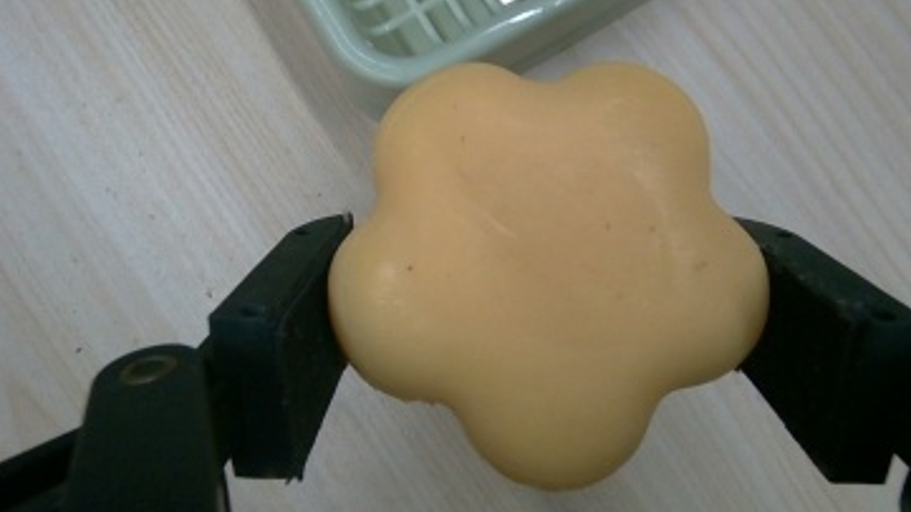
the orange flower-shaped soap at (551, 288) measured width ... 5.7 cm
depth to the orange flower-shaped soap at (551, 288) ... 6.9 cm
